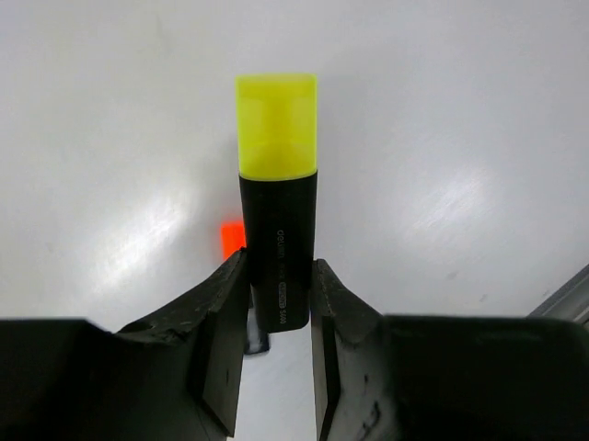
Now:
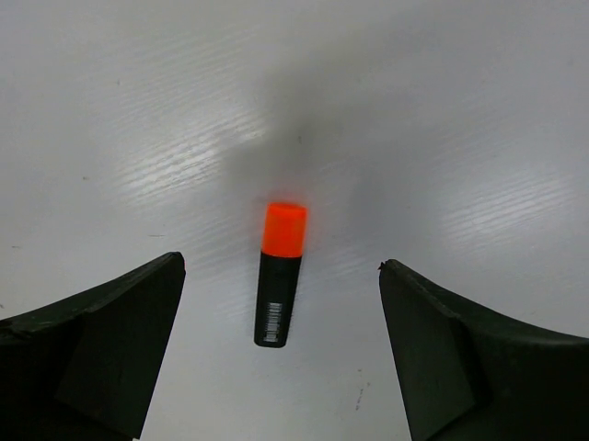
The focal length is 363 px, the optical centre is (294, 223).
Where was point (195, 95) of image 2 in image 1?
[135, 156]
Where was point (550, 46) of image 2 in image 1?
[398, 56]
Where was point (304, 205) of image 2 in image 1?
hidden
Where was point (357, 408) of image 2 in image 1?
hidden
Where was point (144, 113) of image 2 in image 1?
[95, 182]
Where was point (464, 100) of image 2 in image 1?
[351, 109]
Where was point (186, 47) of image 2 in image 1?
[119, 120]
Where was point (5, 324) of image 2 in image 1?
on the gripper
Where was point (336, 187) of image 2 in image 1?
hidden
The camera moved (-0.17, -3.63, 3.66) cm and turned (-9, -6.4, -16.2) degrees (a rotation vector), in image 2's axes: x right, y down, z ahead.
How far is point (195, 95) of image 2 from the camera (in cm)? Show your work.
Same point in image 1: (135, 156)
Lens distortion: small
Without the rotation = (135, 156) rotated by (9, 6.4, 16.2) degrees = (207, 62)
Parallax in y = 62 − 95 = -33 px
Pixels from centre = 62 − 223 = -161 px
Depth = (focal length × move down − pixels from centre × move ahead) / parallax = (363 × (-3.63) − (-161) × 3.66) / (-33) = (-1317.69 − (-589.26)) / (-33) = -728.43 / (-33) = 22.1 cm
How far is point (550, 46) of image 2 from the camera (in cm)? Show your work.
Same point in image 1: (398, 56)
Lens distortion: small
Without the rotation = (398, 56) rotated by (9, 6.4, 16.2) degrees = (512, 19)
Parallax in x = 512 − 550 = -38 px
Pixels from centre = 512 − 294 = 218 px
Depth = (focal length × move right − pixels from centre × move ahead) / parallax = (363 × (-0.17) − 218 × 3.66) / (-38) = (-61.71 − 797.88) / (-38) = -859.59 / (-38) = 22.6 cm
